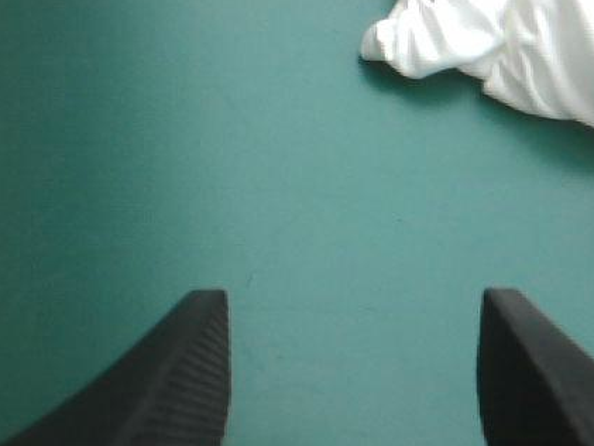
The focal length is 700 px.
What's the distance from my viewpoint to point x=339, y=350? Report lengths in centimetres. about 28.4cm
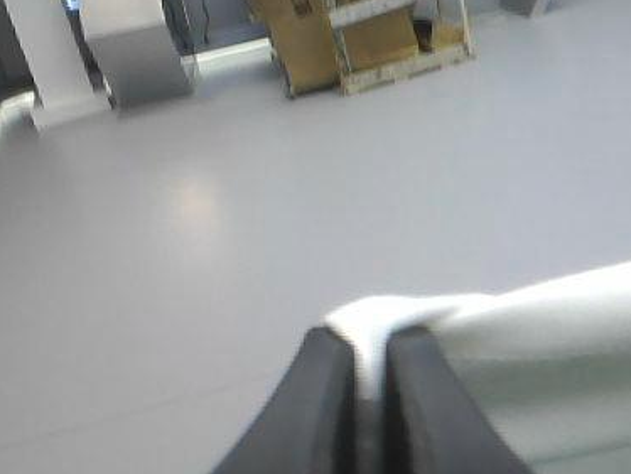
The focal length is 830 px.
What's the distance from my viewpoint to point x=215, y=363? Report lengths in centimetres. about 221.9cm
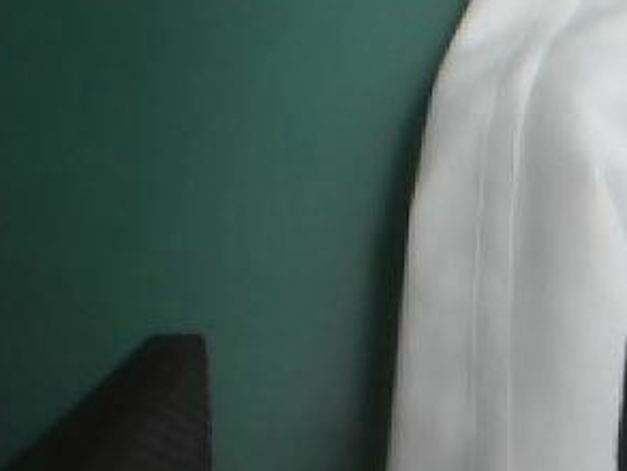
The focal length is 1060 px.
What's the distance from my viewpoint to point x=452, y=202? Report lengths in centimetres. about 20.7cm
